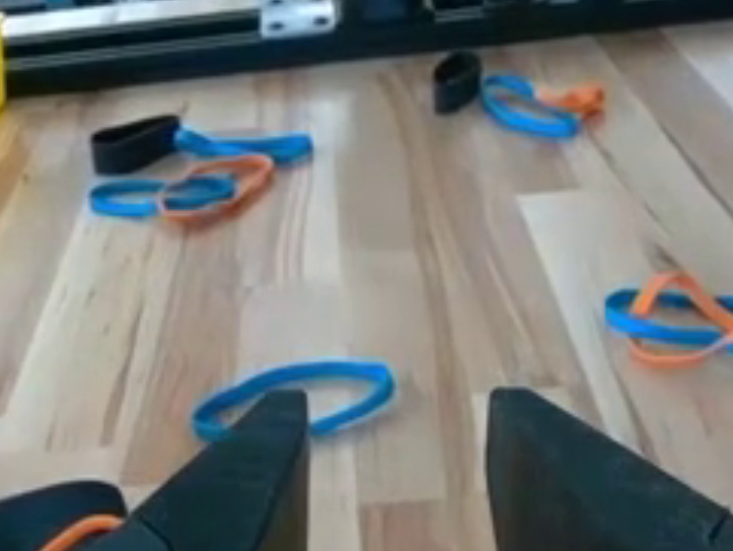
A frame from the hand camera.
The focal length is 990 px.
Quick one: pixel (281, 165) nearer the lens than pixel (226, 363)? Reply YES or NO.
NO
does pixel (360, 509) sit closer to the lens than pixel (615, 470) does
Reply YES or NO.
NO
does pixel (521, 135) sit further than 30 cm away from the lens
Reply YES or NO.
YES
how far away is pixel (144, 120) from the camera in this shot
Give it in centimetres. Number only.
55.5
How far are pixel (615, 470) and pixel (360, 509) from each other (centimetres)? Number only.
24.6
